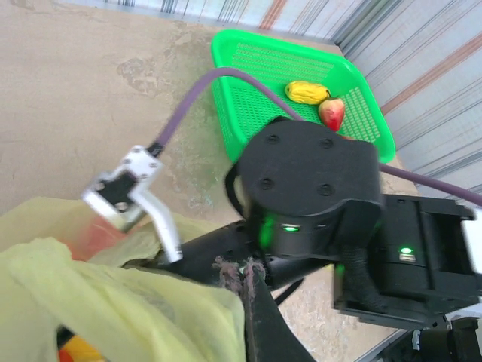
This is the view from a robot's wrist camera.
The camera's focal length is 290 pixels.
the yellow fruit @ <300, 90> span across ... 4 cm
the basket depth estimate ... 59 cm
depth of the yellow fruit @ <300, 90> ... 63 cm
